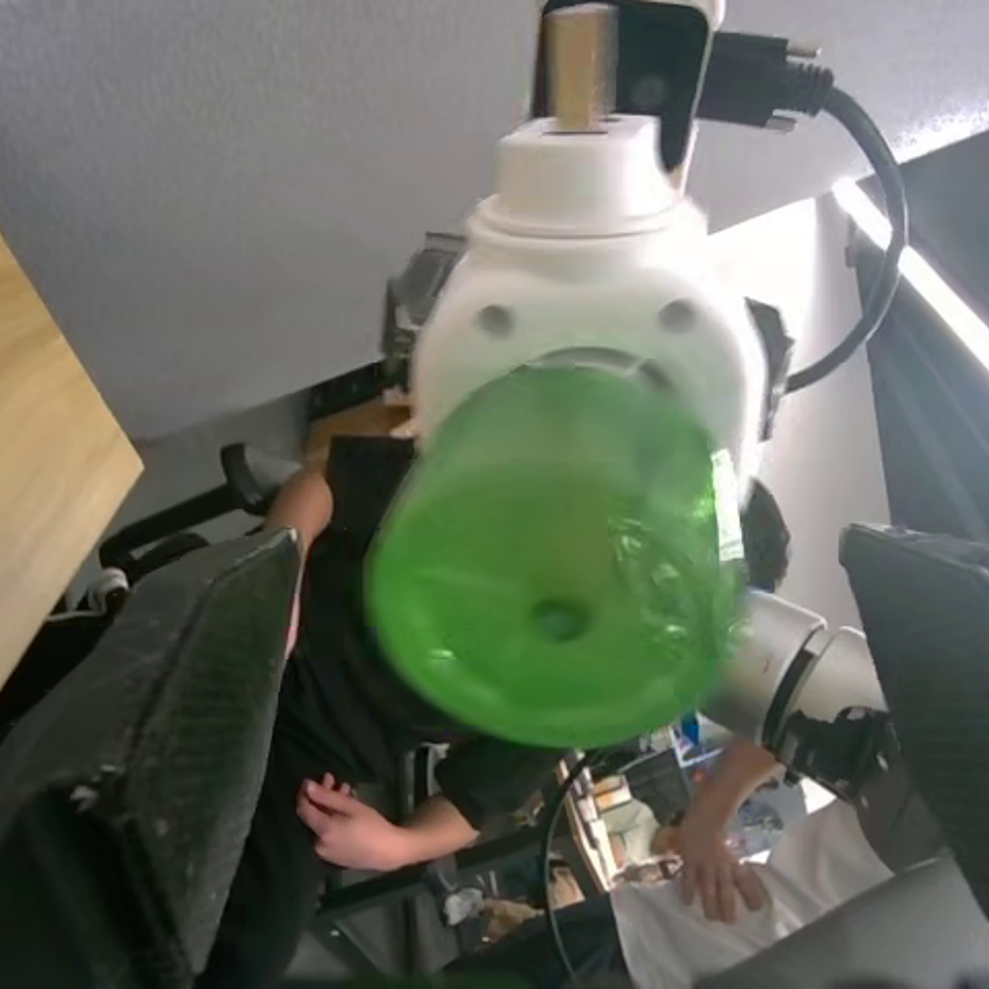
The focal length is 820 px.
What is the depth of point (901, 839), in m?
0.295
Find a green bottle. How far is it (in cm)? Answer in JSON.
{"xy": [557, 561], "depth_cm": 8.8}
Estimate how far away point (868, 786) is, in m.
0.308
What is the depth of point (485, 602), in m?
0.093
